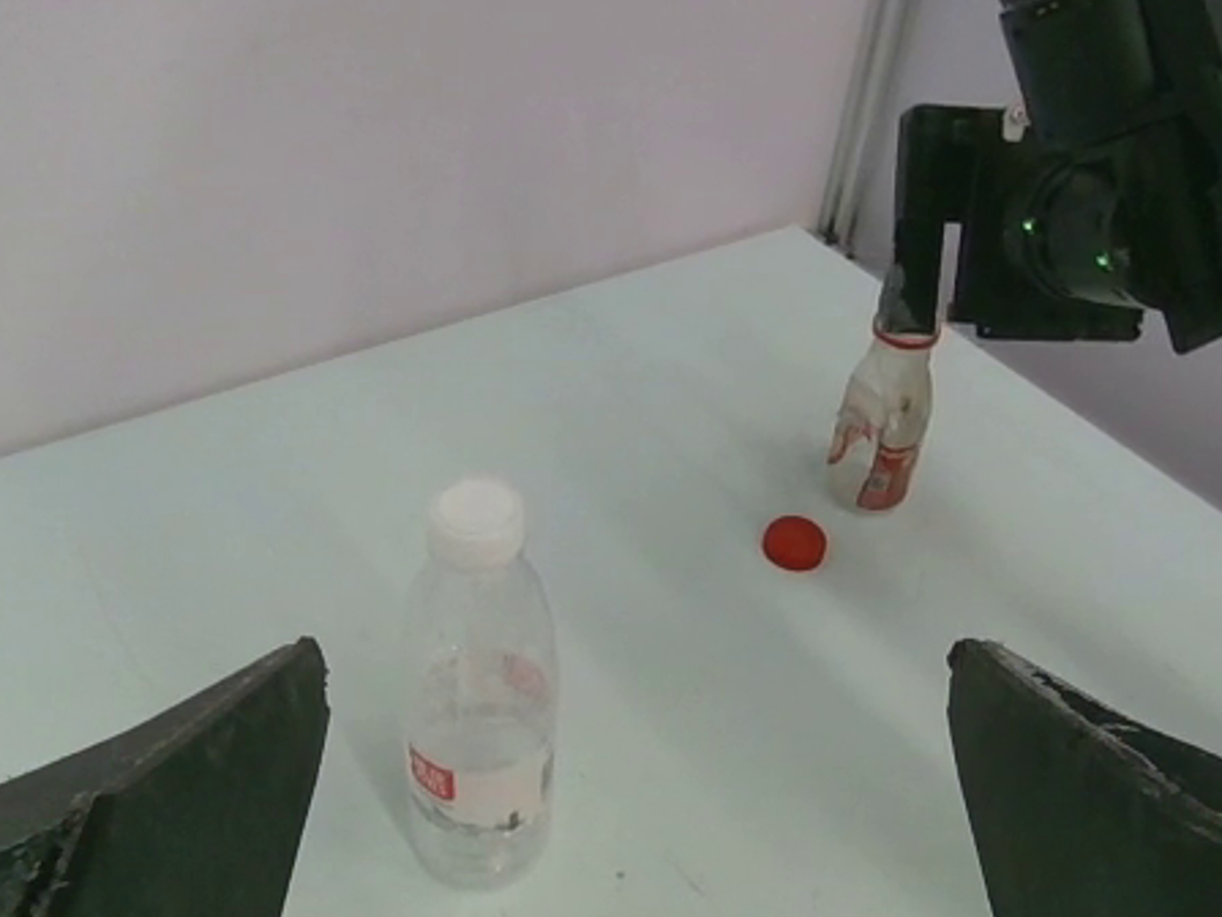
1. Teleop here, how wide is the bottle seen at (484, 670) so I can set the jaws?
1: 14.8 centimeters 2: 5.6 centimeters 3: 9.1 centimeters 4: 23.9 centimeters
2
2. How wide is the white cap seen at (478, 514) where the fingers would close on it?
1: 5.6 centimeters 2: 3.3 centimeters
2
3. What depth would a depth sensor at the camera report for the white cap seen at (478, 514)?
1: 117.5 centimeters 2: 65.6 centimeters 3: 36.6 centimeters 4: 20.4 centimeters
3
